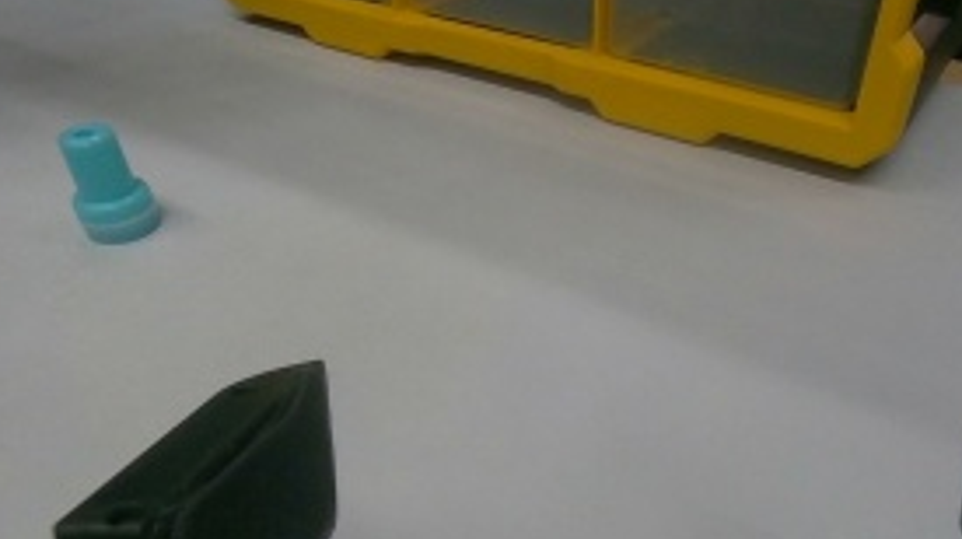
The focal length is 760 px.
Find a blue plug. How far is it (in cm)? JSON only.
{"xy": [117, 211], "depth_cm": 26.9}
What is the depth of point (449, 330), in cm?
23.9
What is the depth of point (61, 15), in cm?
46.0
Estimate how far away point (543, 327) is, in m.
0.24
